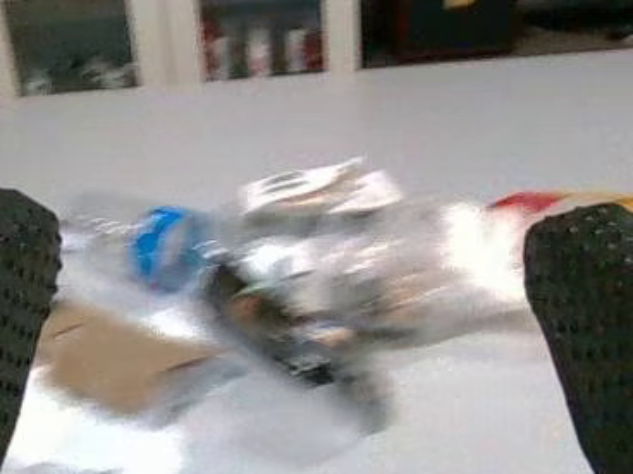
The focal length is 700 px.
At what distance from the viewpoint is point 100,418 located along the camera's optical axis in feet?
1.052

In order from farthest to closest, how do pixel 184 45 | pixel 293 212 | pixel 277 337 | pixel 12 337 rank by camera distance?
pixel 184 45 > pixel 293 212 > pixel 277 337 > pixel 12 337

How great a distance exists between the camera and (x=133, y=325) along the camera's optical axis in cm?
38.1

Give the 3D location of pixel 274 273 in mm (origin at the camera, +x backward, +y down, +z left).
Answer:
(-386, 20, 24)

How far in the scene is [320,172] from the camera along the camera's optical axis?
1.666ft

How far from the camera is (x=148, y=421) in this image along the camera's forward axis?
31.9 centimetres

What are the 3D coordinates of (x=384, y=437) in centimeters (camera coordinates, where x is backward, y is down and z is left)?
(-30.8, 8.4, -2.8)

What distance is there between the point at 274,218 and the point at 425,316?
0.144 m

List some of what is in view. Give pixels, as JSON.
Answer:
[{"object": "crinkled clear wrapper", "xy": [418, 258]}]

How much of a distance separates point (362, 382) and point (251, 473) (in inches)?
2.88

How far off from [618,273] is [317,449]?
23.5cm

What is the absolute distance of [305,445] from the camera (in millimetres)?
304

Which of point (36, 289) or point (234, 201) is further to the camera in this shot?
point (234, 201)

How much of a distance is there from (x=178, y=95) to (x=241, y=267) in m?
0.545

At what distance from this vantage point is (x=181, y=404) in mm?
329

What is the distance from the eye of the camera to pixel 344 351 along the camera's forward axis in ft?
1.120

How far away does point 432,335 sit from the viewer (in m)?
0.370

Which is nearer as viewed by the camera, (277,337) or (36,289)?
(36,289)
